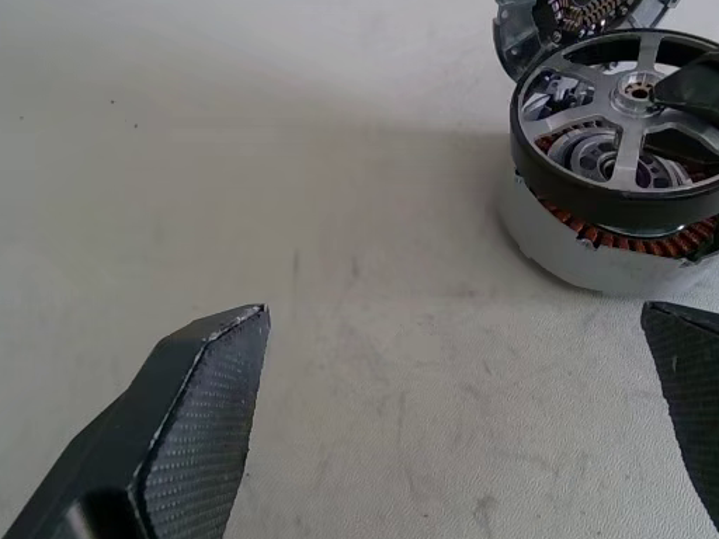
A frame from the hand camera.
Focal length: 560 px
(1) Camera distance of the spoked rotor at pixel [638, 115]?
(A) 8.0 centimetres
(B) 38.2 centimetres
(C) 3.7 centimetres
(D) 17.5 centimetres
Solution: D
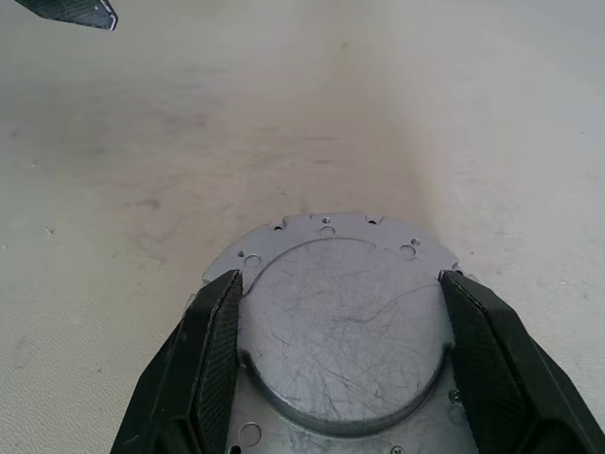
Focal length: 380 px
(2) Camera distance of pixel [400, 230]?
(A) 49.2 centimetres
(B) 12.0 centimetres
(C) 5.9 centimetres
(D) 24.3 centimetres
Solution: B
